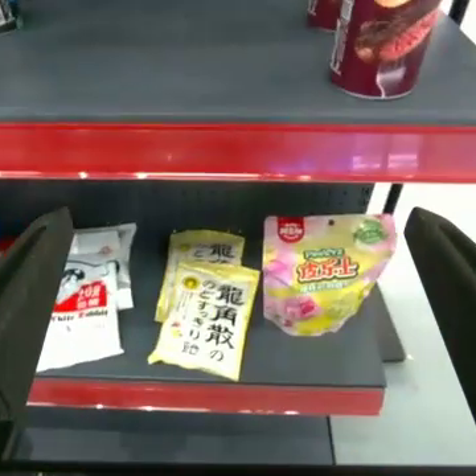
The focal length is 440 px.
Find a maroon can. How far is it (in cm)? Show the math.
Location: (385, 27)
Endpoints: (335, 36), (424, 53)
Size in pixels = √((424 - 335)² + (53 - 36)²) = 91 px
True size ≈ 6.1 cm
Distance from the camera = focal length · true size / size in pixels = 440 · 6.1 / 91 = 29.5 cm
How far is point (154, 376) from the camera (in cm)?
62.4
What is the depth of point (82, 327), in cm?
65.7
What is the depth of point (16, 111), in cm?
31.5
